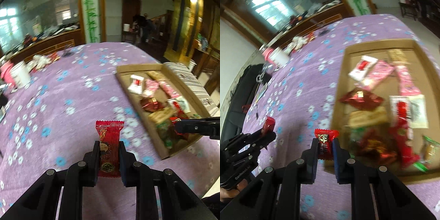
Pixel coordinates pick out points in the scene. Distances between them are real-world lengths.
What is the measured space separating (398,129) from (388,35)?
1.098 feet

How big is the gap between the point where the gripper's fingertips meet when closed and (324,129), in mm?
17

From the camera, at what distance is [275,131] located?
30.0 centimetres

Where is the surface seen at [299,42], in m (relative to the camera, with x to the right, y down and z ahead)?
(-0.183, -0.428, 0.539)

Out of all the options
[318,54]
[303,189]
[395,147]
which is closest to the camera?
[395,147]

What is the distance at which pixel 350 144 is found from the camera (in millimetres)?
163

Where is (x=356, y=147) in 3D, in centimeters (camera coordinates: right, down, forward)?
(4.2, 5.8, 15.0)

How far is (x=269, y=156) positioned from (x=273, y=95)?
26.9 centimetres

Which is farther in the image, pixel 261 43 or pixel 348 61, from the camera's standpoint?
pixel 261 43

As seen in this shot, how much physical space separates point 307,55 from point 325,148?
0.430 metres

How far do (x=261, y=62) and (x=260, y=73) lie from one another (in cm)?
41.2

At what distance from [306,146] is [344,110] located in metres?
0.117

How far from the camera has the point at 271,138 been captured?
0.163 metres

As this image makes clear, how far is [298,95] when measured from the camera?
0.319 meters

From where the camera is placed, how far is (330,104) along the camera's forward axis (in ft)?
0.788

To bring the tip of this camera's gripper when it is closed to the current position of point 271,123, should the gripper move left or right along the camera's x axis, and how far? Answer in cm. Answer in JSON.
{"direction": "left", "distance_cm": 10.0}

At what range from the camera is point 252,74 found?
1.165 metres

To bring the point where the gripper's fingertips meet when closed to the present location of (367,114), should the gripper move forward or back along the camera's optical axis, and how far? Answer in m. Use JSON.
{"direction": "forward", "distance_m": 0.039}

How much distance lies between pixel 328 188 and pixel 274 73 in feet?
2.104

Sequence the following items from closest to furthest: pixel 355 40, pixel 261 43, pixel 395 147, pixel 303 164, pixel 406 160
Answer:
1. pixel 303 164
2. pixel 406 160
3. pixel 395 147
4. pixel 355 40
5. pixel 261 43

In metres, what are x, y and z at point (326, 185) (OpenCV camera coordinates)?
(-0.005, 0.140, 0.157)

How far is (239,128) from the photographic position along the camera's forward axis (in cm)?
94.5

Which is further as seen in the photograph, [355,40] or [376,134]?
[355,40]

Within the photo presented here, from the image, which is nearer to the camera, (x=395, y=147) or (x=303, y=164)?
(x=303, y=164)

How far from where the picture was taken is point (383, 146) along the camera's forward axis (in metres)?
0.124

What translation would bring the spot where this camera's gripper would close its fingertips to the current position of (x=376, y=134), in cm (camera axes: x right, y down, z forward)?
(7.8, -0.3, 2.2)

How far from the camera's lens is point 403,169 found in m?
0.109
